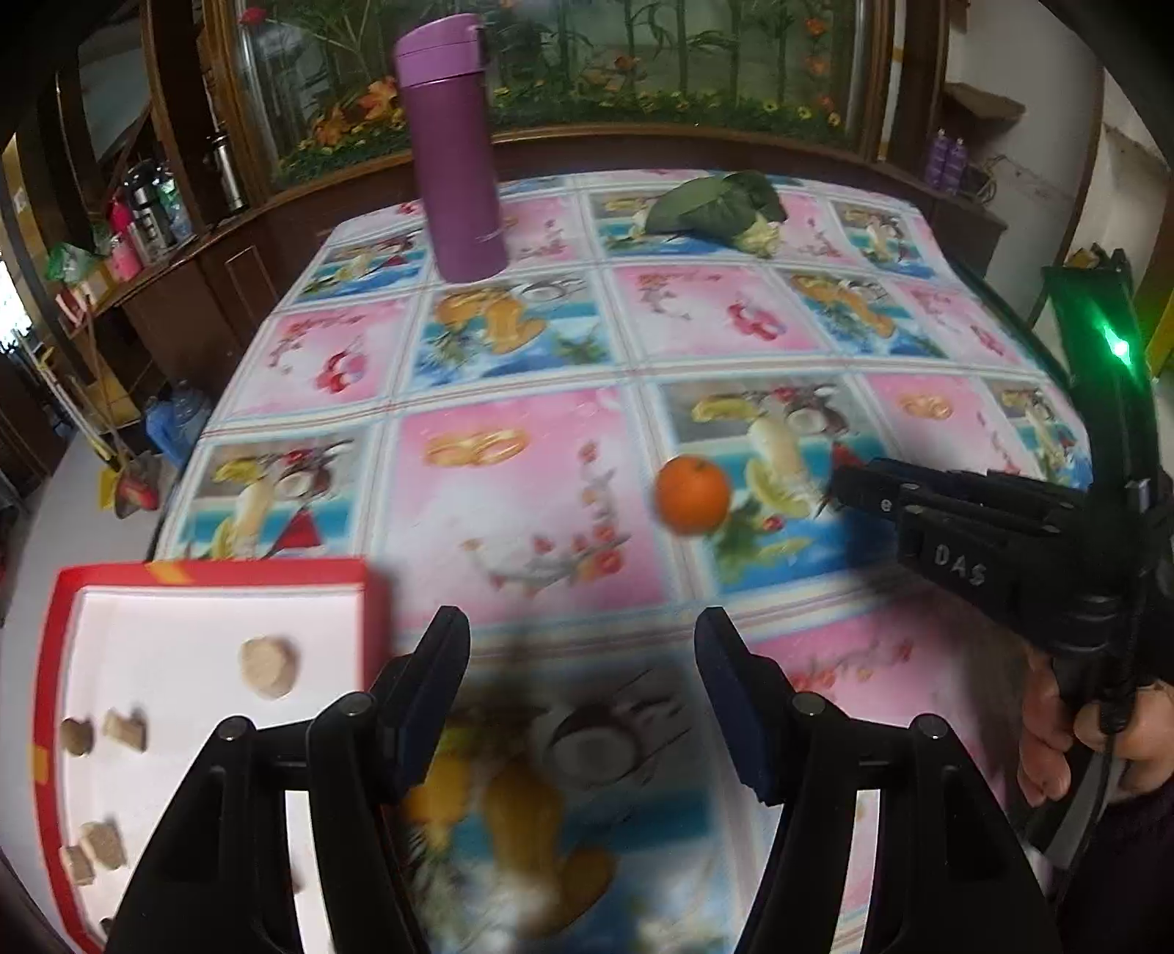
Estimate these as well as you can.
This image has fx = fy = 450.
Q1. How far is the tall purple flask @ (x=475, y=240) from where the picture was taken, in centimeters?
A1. Roughly 30.7 cm.

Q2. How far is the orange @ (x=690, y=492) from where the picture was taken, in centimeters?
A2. Roughly 17.6 cm.

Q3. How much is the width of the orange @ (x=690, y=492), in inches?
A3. Just about 1.3 in.

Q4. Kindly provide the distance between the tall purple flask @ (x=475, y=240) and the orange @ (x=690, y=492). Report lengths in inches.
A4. The distance is about 10.6 in.

